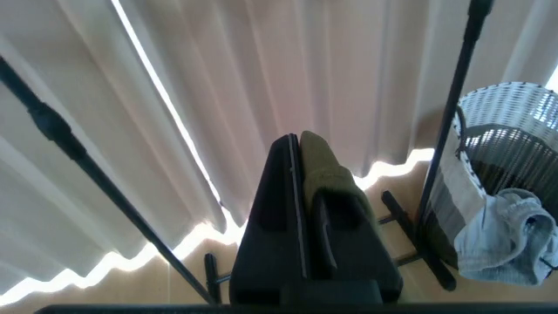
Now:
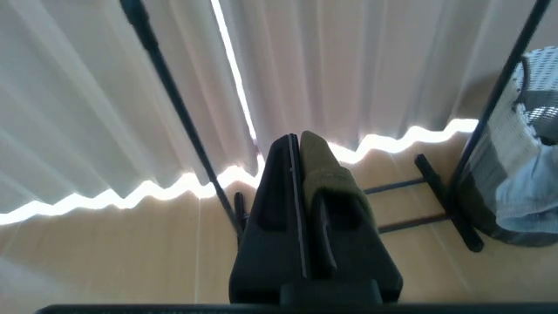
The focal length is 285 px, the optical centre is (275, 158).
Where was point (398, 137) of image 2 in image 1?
[362, 175]
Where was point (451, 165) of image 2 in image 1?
[416, 199]
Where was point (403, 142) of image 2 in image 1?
[368, 179]
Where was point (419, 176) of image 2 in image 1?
[388, 214]
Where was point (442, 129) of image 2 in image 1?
[404, 162]
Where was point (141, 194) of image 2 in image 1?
[105, 269]
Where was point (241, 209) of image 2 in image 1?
[212, 274]
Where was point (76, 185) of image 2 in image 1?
[26, 270]
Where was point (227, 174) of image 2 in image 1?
[195, 234]
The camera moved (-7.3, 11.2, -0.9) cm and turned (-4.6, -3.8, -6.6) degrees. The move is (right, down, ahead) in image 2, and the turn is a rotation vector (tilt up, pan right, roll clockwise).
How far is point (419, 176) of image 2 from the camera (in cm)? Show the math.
In image 1: (388, 214)
Lens distortion: small
Corrected for the turn = (388, 214) rotated by (4.6, 3.8, 6.6) degrees = (403, 206)
Parallax in y = 206 - 176 = 30 px
Pixels from centre = 206 - 158 = 48 px
Depth = (focal length · move down - pixels from centre · move ahead) / parallax = (285 · 11.2 - 48 · (-0.9)) / 30 = (3192 - (-43.2)) / 30 = 3235.2 / 30 = 107.8 cm
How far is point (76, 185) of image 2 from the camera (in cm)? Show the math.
In image 1: (26, 270)
Lens distortion: small
Corrected for the turn = (26, 270) rotated by (4.6, 3.8, 6.6) degrees = (54, 213)
Parallax in y = 213 - 185 = 28 px
Pixels from centre = 213 - 158 = 55 px
Depth = (focal length · move down - pixels from centre · move ahead) / parallax = (285 · 11.2 - 55 · (-0.9)) / 28 = (3192 - (-49.5)) / 28 = 3241.5 / 28 = 115.8 cm
